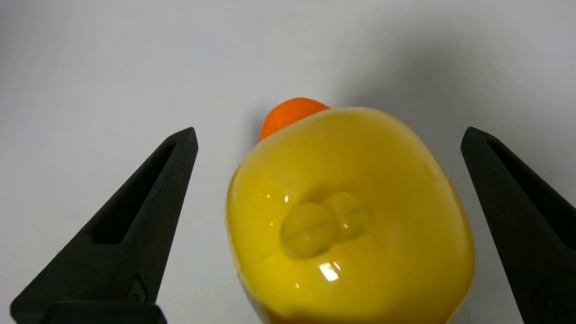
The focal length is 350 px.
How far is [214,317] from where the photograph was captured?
6.86 inches

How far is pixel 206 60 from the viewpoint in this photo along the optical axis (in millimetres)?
215

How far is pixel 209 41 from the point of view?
21.9cm

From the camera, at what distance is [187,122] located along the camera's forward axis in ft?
0.676

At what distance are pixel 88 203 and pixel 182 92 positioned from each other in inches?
3.27

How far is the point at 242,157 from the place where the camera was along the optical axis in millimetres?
195

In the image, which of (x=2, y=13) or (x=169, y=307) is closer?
(x=169, y=307)

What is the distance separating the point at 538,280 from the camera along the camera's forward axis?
8.2cm

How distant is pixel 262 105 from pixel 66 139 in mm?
123

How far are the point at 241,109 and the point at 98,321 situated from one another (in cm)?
15.3

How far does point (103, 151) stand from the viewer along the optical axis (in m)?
0.209

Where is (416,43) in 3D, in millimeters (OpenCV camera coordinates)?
(74, -68, 197)

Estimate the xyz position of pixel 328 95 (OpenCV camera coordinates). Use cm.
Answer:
(2.3, -3.8, 19.7)

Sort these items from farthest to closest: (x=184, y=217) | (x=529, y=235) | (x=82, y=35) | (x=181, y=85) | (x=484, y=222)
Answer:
(x=82, y=35) > (x=181, y=85) > (x=184, y=217) > (x=484, y=222) > (x=529, y=235)

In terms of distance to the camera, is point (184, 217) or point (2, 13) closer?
point (184, 217)

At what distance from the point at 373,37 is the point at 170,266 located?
0.170 meters

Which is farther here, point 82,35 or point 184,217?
point 82,35

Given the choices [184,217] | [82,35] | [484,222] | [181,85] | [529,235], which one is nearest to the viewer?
[529,235]

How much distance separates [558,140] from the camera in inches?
6.70

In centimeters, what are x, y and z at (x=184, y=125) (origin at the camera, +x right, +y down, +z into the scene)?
(-6.1, -2.1, 20.6)

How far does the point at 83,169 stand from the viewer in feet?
0.683

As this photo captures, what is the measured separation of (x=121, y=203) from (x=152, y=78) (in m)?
0.147
